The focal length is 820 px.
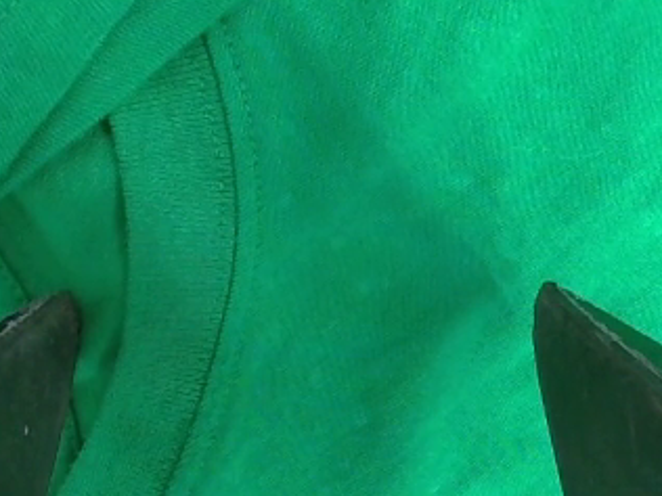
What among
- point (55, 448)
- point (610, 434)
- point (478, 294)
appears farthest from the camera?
point (478, 294)

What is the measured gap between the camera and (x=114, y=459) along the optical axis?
15.6 cm

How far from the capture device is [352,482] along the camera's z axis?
6.64 inches

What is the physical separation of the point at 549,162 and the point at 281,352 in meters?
0.061

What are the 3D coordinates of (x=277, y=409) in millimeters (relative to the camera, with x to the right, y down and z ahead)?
(-10, 31, 160)

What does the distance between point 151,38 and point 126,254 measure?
38 mm

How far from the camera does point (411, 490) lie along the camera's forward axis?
0.172 meters

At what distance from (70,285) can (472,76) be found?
0.264 ft

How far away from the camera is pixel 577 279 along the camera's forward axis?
0.160 meters

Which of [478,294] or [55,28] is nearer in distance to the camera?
[55,28]

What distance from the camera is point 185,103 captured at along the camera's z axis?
0.135 m

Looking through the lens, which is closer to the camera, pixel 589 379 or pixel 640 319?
pixel 589 379

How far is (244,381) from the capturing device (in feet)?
0.514

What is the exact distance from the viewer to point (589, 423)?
0.122 metres

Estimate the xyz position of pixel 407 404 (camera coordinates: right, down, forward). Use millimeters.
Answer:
(15, 31, 164)

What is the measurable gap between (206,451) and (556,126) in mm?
89

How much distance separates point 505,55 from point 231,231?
0.186 ft

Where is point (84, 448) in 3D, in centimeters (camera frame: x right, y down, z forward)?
(-4.7, 3.8, 15.6)

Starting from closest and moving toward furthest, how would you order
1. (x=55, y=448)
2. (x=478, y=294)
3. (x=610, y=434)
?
(x=610, y=434)
(x=55, y=448)
(x=478, y=294)

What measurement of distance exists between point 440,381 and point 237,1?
0.271 ft

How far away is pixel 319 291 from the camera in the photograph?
0.153 metres

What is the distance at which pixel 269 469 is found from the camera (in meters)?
0.164
